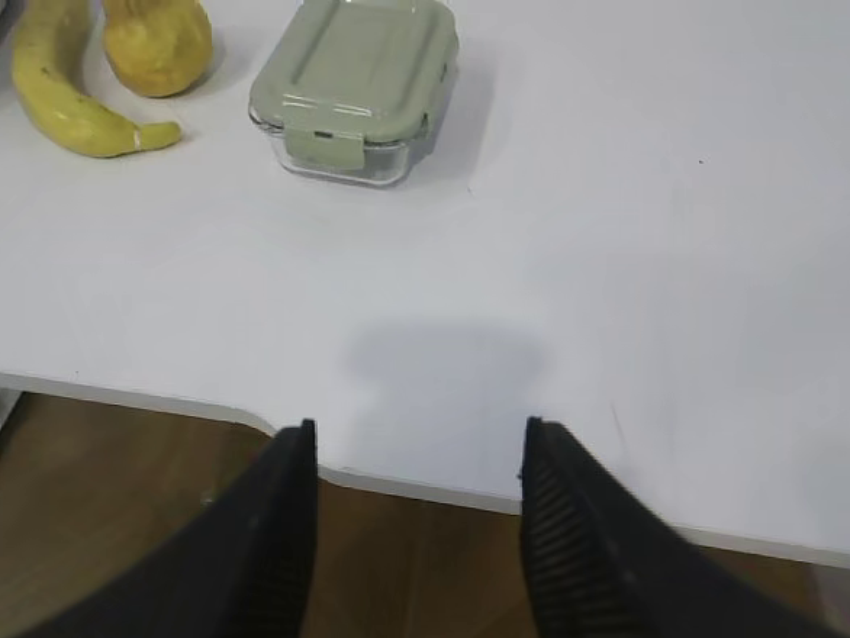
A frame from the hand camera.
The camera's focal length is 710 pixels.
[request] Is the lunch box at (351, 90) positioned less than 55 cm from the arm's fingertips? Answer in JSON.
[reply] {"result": true}
